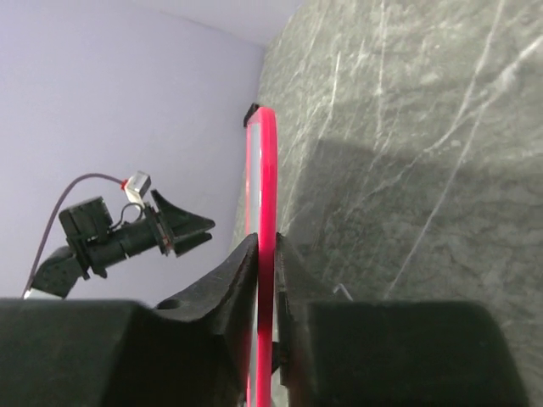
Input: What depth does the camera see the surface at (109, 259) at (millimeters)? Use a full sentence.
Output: Along the camera's viewing axis, the surface at (109, 259) is 561 millimeters out.
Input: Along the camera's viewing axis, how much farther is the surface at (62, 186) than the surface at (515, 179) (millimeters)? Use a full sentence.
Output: Compared with the surface at (515, 179), the surface at (62, 186) is farther from the lens by 590 millimeters.
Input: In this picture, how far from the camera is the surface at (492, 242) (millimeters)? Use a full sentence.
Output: From where the picture was taken, the surface at (492, 242) is about 221 millimeters away.
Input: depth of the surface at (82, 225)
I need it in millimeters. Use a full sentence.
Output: The depth of the surface at (82, 225) is 533 millimeters.
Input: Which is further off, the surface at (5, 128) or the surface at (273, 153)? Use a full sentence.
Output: Of the pair the surface at (5, 128) and the surface at (273, 153), the one farther out is the surface at (5, 128).
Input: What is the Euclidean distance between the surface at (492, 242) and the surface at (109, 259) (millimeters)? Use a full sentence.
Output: The distance separating the surface at (492, 242) and the surface at (109, 259) is roughly 551 millimeters.
